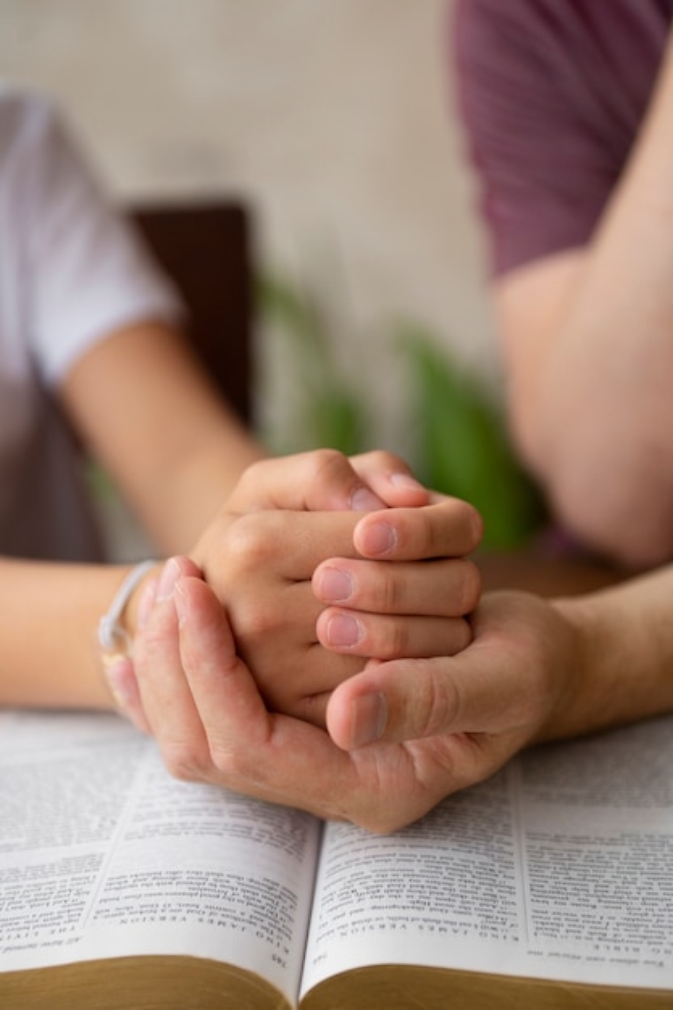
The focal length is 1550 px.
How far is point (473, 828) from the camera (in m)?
0.54
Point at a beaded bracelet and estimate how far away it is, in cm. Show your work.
Position in the image: (115, 612)
Endpoints: (105, 652), (141, 562)
Span in the image = √((141 − 105)² + (652 − 562)²) = 97 px
True span ≈ 3.8 cm
Distance = focal length × true span / span in the image = 1550 × 3.8 / 97 = 60.7 cm
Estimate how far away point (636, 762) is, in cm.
57.8
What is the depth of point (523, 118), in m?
0.82
